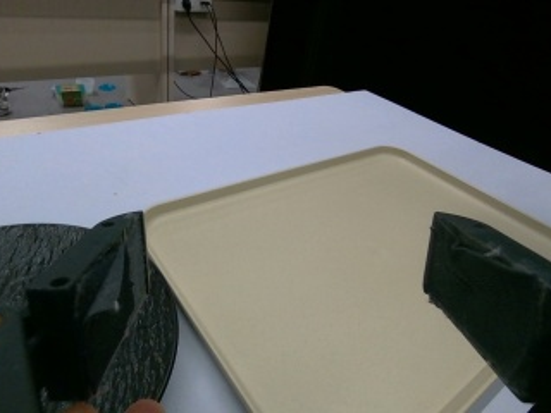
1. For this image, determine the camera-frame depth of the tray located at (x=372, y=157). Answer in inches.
20.2 in.
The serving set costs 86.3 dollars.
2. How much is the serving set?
86.3 dollars
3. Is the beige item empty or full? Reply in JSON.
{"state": "empty"}
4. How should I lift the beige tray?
Grip its raised rim and keep it level.
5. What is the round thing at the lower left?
It is a dark, round plate with a textured surface.
